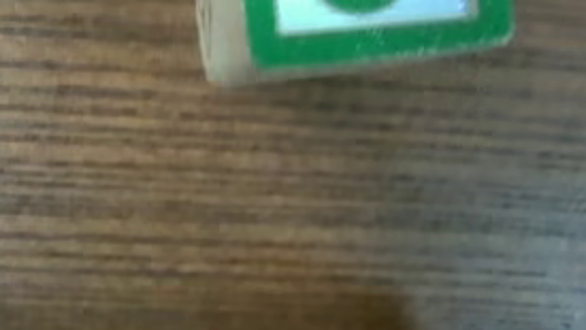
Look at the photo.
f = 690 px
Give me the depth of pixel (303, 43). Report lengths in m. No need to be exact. 0.08 m
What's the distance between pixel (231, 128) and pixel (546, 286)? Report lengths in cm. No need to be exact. 6 cm
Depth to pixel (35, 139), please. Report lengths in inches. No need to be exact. 4 in
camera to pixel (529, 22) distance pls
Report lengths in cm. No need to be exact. 12 cm
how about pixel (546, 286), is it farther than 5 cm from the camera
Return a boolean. True
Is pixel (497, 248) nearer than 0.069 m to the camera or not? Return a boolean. False
